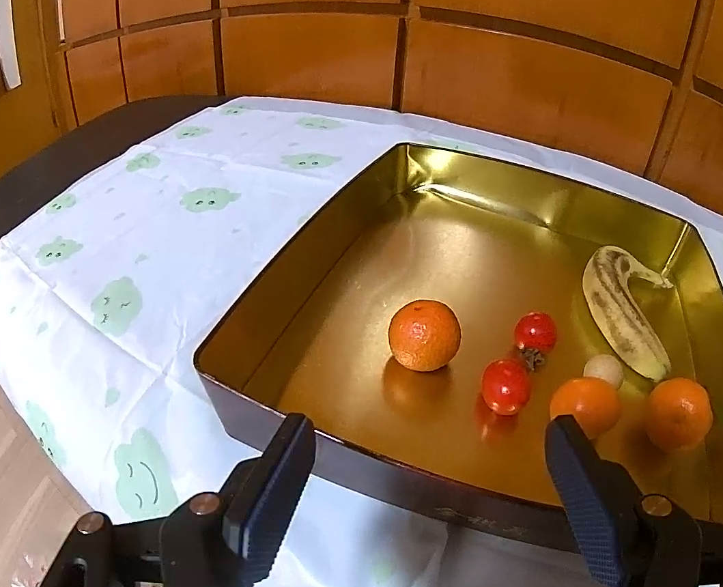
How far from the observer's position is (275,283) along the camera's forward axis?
9.23 inches

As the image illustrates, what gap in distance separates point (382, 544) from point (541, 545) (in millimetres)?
72

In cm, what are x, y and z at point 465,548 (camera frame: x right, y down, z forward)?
(4.3, 11.5, 15.9)

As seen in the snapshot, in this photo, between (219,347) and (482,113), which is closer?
(219,347)

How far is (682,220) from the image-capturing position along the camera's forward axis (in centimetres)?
27.5

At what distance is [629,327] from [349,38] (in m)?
0.565

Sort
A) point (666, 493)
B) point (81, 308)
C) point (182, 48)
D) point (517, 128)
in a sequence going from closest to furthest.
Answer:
point (666, 493)
point (81, 308)
point (517, 128)
point (182, 48)

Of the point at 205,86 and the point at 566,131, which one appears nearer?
the point at 566,131

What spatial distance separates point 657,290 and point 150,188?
20.58 inches

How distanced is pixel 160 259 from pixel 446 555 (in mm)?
302

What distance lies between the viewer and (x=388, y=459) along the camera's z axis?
140 millimetres

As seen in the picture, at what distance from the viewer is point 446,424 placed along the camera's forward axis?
21.0 centimetres

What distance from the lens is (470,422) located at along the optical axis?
21.0 cm

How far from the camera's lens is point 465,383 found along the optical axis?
23.0 centimetres

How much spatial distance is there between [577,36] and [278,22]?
468mm

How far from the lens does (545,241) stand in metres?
0.330

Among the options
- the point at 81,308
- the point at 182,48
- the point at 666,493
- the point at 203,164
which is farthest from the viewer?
the point at 182,48

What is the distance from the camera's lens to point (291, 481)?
9.4 centimetres

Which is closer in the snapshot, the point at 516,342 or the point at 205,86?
the point at 516,342

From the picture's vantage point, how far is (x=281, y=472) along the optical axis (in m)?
0.088

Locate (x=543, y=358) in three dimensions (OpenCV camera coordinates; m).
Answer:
(0.112, 0.040, 0.240)

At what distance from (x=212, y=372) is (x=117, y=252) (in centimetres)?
22.4

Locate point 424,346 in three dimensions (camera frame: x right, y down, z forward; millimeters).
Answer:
(33, 28, 215)
